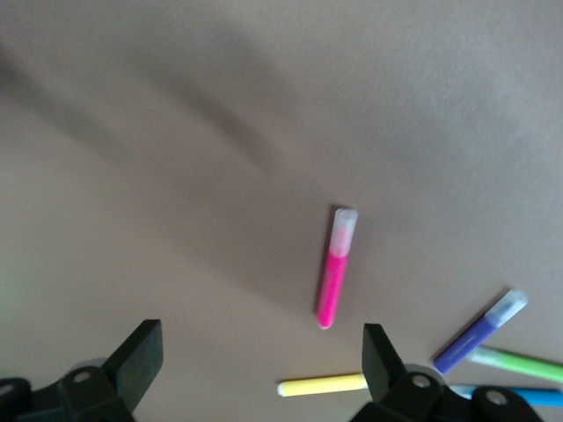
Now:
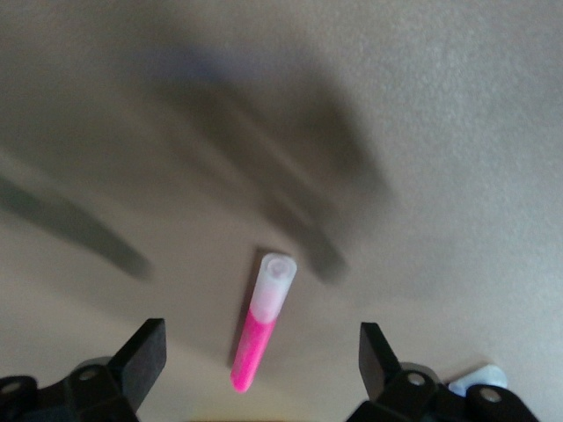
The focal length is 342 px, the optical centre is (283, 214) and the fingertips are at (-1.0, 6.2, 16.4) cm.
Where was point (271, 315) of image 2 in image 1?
[344, 249]
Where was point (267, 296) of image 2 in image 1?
[341, 235]
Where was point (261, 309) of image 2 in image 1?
[337, 246]
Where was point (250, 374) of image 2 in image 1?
[332, 308]
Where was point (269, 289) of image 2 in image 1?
[342, 229]
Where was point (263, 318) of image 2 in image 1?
[339, 253]
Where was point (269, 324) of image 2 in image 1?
[343, 257]
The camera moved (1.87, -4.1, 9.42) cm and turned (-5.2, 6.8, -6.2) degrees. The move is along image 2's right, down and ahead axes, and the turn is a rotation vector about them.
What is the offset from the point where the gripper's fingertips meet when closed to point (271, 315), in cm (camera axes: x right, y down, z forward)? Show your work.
Match in image 1: (344, 249)
Lens distortion: small
Corrected for the turn = (344, 249) rotated by (5.2, -6.8, 6.2) degrees = (300, 222)
Disparity in y = 222 − 315 = -93 px
Pixels from centre = 222 − 214 = 8 px
Depth = (focal length × move down − pixels from centre × move ahead) ÷ disparity = (342 × (-4.1) − 8 × 9.42) ÷ (-93) = (-1402.2 − 75.36) ÷ (-93) = -1477.56 ÷ (-93) = 15.9 cm
Right of the camera = (x − centre x) × depth ÷ focal length = (271 − 283) × 15.9 ÷ 342 = -0.6 cm
Down from the camera = (y − centre y) × depth ÷ focal length = (315 − 214) × 15.9 ÷ 342 = 4.7 cm
Offset = (right, down, depth) − fingertips = (-0.6, 4.7, 15.9) − (-1.0, 6.2, 16.4) = (0.4, -1.5, -0.5) cm
Between the fingers? maybe
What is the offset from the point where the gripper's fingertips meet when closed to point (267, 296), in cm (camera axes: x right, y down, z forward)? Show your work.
Match in image 1: (341, 235)
Lens distortion: small
Corrected for the turn = (341, 235) rotated by (5.2, -6.8, 6.2) degrees = (299, 208)
Disparity in y = 208 − 296 = -88 px
Pixels from centre = 208 − 214 = -6 px
Depth = (focal length × move down − pixels from centre × move ahead) ÷ disparity = (342 × (-4.1) − (-6) × 9.42) ÷ (-88) = (-1402.2 − (-56.52)) ÷ (-88) = -1345.68 ÷ (-88) = 15.3 cm
Right of the camera = (x − centre x) × depth ÷ focal length = (267 − 283) × 15.3 ÷ 342 = -0.7 cm
Down from the camera = (y − centre y) × depth ÷ focal length = (296 − 214) × 15.3 ÷ 342 = 3.7 cm
Offset = (right, down, depth) − fingertips = (-0.7, 3.7, 15.3) − (-1.0, 6.2, 16.4) = (0.3, -2.5, -1.1) cm
Between the fingers? no
